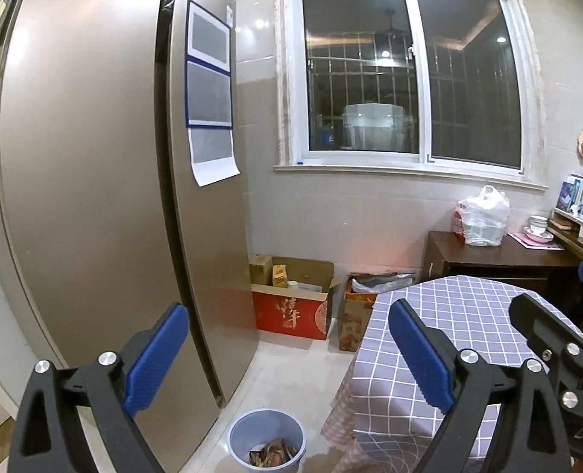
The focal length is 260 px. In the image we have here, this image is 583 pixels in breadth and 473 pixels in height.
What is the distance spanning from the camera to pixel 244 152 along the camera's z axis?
141.9 cm

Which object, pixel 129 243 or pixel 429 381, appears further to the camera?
pixel 129 243

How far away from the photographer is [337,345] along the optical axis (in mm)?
1369

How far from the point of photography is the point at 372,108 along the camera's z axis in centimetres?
128.9

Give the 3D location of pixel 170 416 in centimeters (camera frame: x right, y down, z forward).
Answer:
(-38.0, 57.3, 62.3)

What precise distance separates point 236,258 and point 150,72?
0.769 metres

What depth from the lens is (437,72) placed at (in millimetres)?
1043

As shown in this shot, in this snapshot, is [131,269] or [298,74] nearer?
[131,269]

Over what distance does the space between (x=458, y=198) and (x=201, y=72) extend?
1274 mm

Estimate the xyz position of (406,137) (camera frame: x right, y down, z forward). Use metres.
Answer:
(0.637, -0.545, 1.281)

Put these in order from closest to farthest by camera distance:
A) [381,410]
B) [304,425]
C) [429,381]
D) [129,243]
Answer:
1. [429,381]
2. [381,410]
3. [129,243]
4. [304,425]

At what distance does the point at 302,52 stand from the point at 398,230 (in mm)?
1137

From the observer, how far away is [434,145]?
1.202m

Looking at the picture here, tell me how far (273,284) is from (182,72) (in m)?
1.096

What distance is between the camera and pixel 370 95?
1261 mm

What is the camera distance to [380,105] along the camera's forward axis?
126.6 centimetres

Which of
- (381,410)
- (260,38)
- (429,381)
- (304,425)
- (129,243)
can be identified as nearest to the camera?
(429,381)

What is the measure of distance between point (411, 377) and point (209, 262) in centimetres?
70.2

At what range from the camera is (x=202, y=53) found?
0.649m

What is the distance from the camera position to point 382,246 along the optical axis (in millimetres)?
1360

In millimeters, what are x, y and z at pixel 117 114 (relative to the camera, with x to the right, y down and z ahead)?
(-365, -253, 418)

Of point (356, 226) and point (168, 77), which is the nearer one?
point (168, 77)

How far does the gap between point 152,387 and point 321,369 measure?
130.4cm
